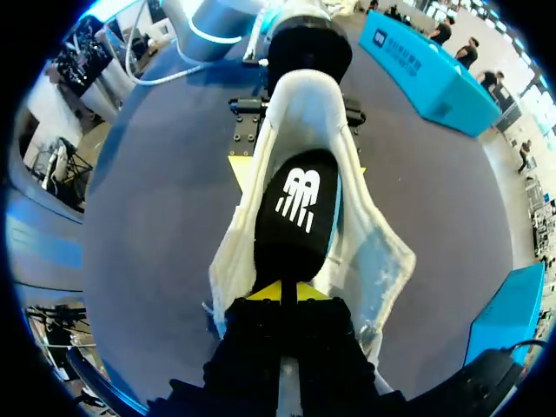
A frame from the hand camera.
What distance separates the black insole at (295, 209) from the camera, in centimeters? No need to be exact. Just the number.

11

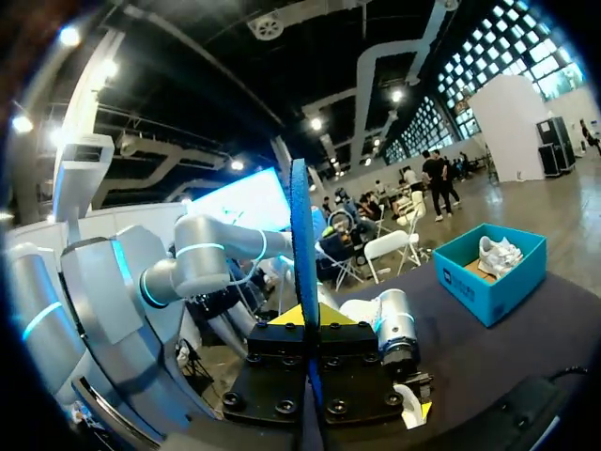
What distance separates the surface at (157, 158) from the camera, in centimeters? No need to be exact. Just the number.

324

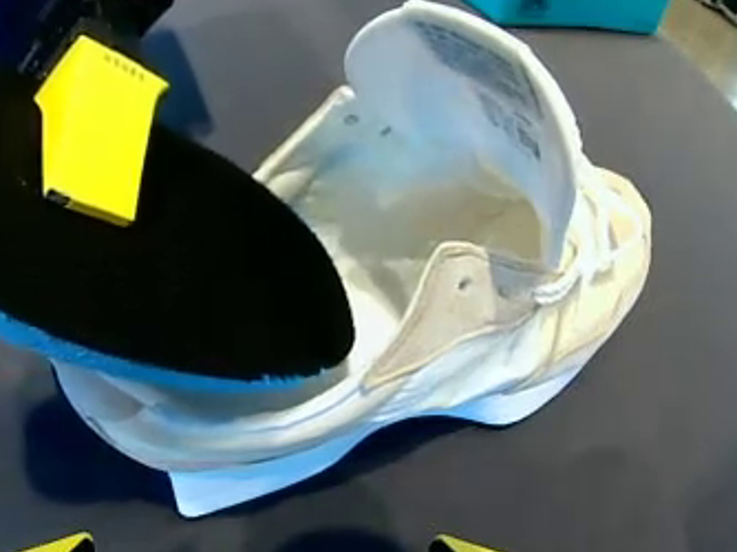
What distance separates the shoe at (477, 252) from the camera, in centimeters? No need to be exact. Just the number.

12

